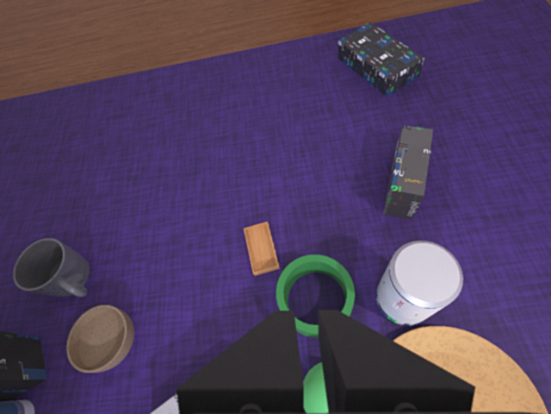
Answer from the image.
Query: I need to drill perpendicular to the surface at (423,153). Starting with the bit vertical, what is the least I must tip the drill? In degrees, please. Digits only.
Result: 0
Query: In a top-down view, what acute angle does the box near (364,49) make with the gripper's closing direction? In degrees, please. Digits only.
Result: 57
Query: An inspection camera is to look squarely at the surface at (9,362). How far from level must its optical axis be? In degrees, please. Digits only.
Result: 0
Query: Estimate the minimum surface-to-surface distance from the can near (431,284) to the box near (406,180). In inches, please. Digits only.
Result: 3
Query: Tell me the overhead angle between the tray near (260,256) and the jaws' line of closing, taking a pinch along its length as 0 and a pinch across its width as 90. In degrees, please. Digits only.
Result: 77
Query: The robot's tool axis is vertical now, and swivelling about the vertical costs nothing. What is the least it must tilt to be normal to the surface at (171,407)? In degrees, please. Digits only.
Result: 0
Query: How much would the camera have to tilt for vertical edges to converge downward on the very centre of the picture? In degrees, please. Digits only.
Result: 29
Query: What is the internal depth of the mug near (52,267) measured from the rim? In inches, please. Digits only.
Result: 2
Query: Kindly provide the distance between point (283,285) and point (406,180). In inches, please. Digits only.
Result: 8
